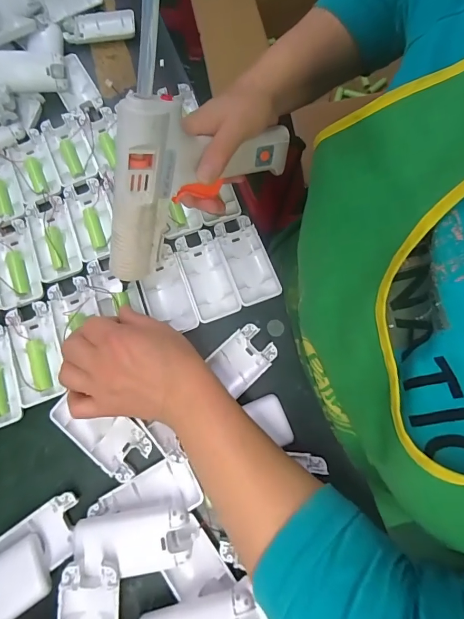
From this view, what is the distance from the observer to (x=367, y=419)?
0.249 meters

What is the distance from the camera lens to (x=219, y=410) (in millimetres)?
301

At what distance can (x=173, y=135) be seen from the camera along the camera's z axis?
0.281 metres

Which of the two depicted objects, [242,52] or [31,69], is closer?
[31,69]

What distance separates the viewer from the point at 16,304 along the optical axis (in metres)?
0.376

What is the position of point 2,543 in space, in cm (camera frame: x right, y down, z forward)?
(-19.5, 19.1, 33.9)

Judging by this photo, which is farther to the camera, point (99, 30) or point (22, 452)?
point (99, 30)

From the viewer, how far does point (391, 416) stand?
225 mm

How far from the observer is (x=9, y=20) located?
0.413 m

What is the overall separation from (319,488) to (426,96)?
0.888 feet

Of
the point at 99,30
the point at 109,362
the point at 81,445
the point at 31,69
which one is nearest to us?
the point at 109,362

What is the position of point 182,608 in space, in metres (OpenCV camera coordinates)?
(-0.042, 0.229, 0.337)

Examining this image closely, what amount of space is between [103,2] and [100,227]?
1.167 feet

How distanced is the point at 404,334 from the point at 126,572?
290 mm

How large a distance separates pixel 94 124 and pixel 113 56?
12.3cm

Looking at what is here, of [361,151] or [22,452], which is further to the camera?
[22,452]

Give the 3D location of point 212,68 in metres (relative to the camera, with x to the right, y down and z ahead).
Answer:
(-0.049, -0.595, 0.825)

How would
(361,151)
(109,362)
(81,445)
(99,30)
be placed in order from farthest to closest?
(99,30)
(81,445)
(109,362)
(361,151)

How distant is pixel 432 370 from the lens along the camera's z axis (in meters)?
0.219

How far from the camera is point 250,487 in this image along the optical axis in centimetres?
27.8

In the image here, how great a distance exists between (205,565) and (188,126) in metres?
0.382

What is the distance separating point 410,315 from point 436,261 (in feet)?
0.132

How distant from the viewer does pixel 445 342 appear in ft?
0.692
